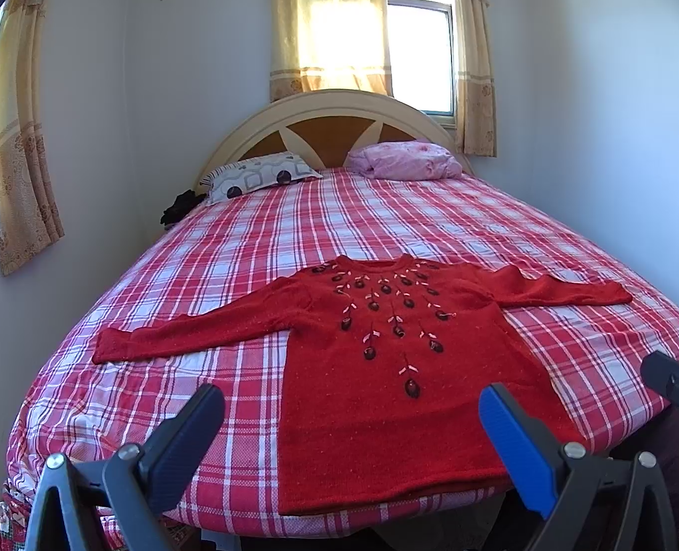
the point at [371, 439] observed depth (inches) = 11.8
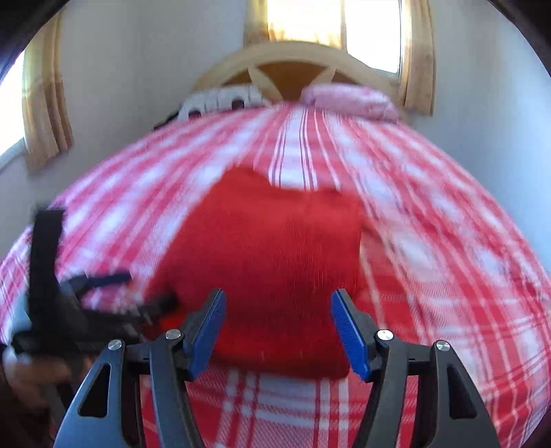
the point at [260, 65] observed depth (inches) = 48.0
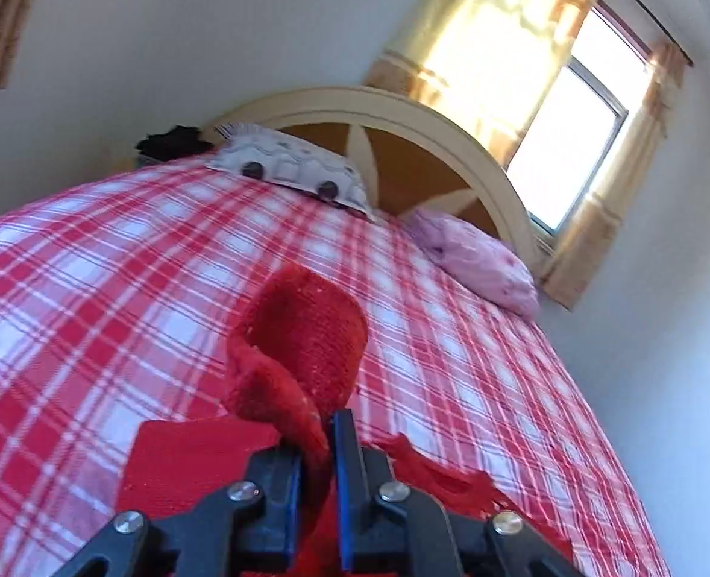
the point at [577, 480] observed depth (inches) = 22.3
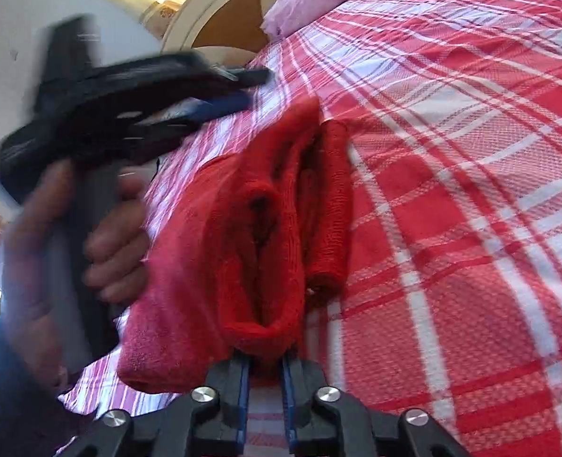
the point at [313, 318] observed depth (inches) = 5.5
